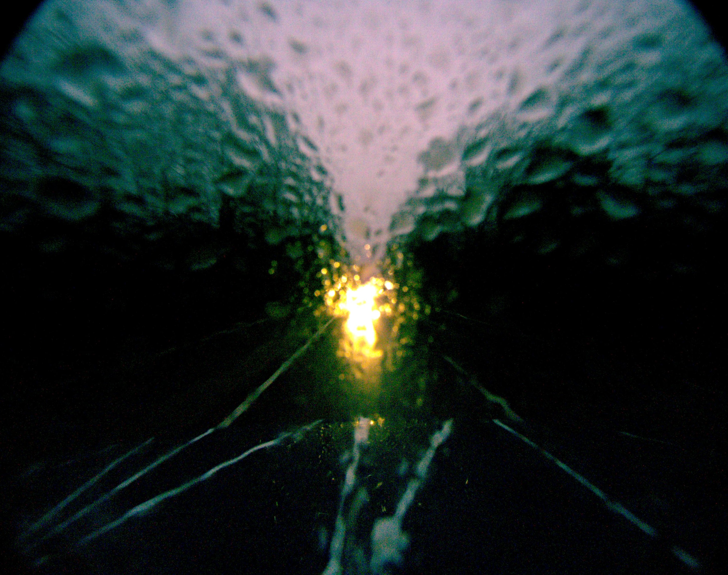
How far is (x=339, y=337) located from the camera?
855 cm

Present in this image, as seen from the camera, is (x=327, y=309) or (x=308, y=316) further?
(x=327, y=309)

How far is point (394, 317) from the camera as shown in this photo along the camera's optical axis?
1300 cm

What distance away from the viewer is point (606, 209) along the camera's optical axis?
1393cm

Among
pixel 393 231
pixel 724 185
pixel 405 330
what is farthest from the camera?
pixel 393 231

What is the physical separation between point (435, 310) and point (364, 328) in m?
7.91

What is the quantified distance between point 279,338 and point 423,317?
712 cm

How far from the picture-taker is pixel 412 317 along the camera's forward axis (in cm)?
1293

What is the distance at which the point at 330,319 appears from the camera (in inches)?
529

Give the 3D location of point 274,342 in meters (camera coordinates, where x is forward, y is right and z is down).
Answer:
(8.58, -3.06, 1.74)

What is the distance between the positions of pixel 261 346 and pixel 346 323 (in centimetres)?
460

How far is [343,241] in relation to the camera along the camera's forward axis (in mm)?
39544

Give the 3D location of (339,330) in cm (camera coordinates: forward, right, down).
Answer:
(987, -101, 156)

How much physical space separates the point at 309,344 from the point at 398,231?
70304 mm

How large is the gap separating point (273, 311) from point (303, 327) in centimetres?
1949

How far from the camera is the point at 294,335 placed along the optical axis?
952 cm

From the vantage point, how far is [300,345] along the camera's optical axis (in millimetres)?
7607

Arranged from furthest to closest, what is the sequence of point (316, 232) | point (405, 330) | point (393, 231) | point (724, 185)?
point (393, 231)
point (316, 232)
point (724, 185)
point (405, 330)

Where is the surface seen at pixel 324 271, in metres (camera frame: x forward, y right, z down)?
(57.86, -9.29, -4.16)

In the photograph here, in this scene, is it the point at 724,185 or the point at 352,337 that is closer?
the point at 352,337

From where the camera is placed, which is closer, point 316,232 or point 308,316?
point 308,316

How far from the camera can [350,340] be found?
7.96m

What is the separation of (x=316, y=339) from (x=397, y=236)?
71.0 meters
